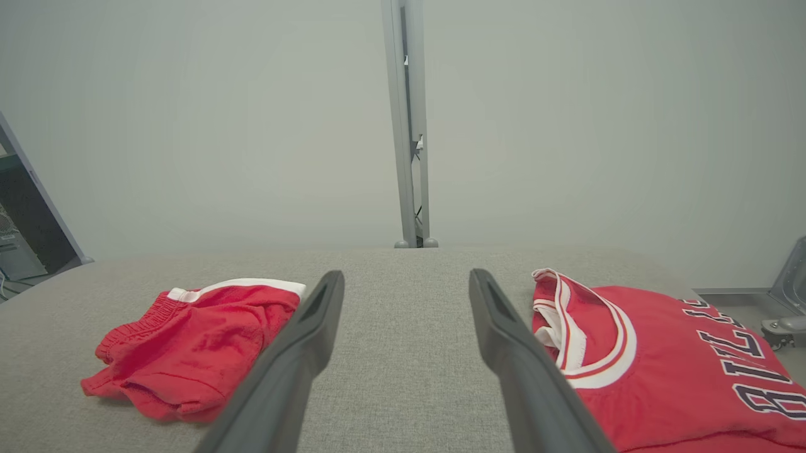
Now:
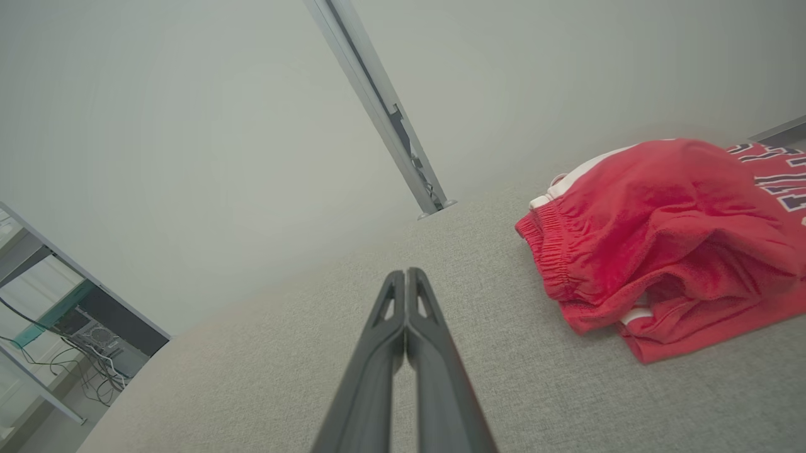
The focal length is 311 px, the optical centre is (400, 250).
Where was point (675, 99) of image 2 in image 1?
[643, 237]
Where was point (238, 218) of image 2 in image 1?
[219, 169]
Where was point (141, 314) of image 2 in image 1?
[62, 220]
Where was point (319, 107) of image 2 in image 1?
[351, 106]
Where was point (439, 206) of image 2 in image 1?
[420, 241]
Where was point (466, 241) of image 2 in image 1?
[451, 290]
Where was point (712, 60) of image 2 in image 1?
[682, 218]
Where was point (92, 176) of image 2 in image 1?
[83, 60]
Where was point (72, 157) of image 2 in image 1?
[72, 32]
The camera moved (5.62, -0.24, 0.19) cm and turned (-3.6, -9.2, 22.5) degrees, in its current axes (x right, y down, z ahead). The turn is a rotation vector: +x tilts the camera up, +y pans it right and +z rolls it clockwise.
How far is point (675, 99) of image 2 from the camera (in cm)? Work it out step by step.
In image 1: (643, 237)
Lens distortion: too large to triangulate
Depth: about 65.6 cm
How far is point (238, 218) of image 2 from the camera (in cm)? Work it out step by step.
In image 1: (219, 169)
Lens distortion: small
Corrected for the turn = (219, 169) rotated by (3.6, 9.2, -22.5) degrees = (259, 217)
Parallax in x = 259 - 238 = 21 px
Pixels from centre = 259 - 400 = -141 px
Depth = (focal length * move right - pixels from centre * move ahead) / parallax = (311 * 5.62 - (-141) * 0.19) / 21 = (1747.82 - (-26.79)) / 21 = 1774.61 / 21 = 84.5 cm
